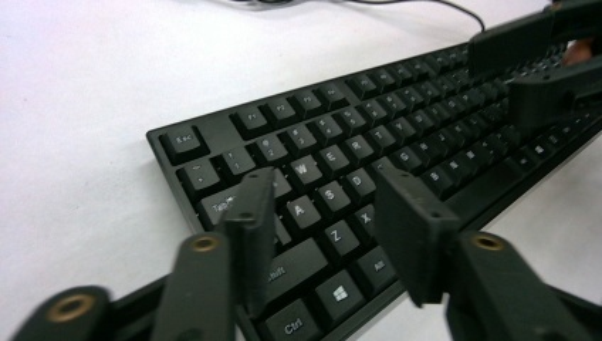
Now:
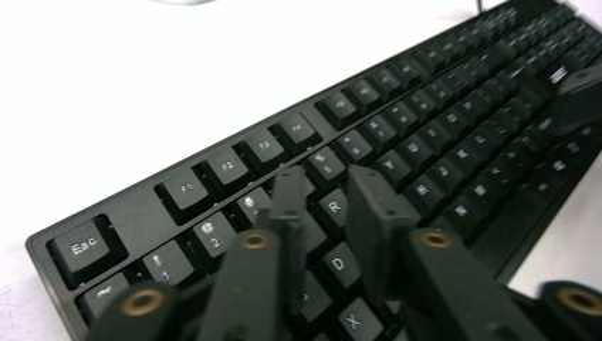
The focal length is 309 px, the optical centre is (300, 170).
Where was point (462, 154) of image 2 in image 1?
[457, 128]
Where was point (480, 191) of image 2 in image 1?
[470, 155]
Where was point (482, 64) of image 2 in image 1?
[480, 71]
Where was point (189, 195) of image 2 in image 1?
[254, 121]
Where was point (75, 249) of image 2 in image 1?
[179, 139]
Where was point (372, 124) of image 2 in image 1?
[388, 98]
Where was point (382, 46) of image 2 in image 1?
[400, 55]
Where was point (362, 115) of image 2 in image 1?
[381, 93]
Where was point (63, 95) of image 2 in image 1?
[161, 59]
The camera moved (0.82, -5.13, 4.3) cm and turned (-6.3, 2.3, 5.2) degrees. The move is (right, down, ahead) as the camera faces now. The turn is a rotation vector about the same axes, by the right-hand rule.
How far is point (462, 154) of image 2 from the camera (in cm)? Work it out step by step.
Same point in image 1: (457, 128)
Lens distortion: small
With the camera's turn undone = (457, 128) rotated by (6.3, -2.3, -5.2) degrees = (439, 80)
Parallax in y = 80 - 154 = -74 px
Pixels from centre = 80 - 170 = -90 px
Depth = (focal length × move down - pixels from centre × move ahead) / parallax = (309 × (-5.13) - (-90) × 4.3) / (-74) = (-1585.17 - (-387)) / (-74) = -1198.17 / (-74) = 16.2 cm
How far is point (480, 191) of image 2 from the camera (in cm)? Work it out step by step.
Same point in image 1: (470, 155)
Lens distortion: small
With the camera's turn undone = (470, 155) rotated by (6.3, -2.3, -5.2) degrees = (453, 107)
Parallax in y = 107 - 191 = -84 px
Pixels from centre = 107 - 170 = -63 px
Depth = (focal length × move down - pixels from centre × move ahead) / parallax = (309 × (-5.13) - (-63) × 4.3) / (-84) = (-1585.17 - (-270.9)) / (-84) = -1314.27 / (-84) = 15.6 cm
